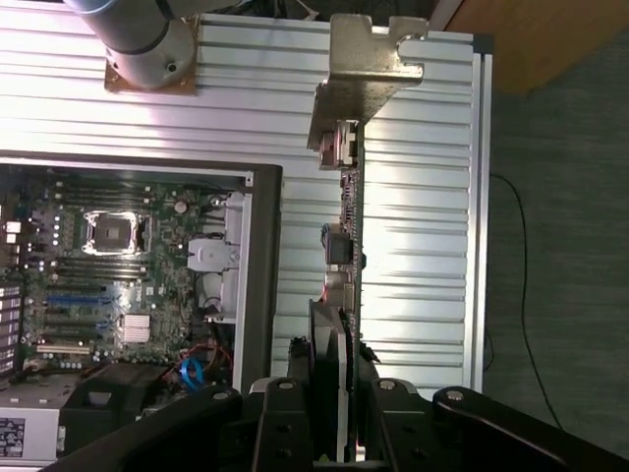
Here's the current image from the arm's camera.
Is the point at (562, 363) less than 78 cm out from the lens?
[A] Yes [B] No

B

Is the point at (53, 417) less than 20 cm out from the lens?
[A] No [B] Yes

A

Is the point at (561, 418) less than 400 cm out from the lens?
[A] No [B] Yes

B

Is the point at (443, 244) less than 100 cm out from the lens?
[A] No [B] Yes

B

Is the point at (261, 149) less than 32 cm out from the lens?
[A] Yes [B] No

B

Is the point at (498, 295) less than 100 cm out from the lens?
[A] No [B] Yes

A

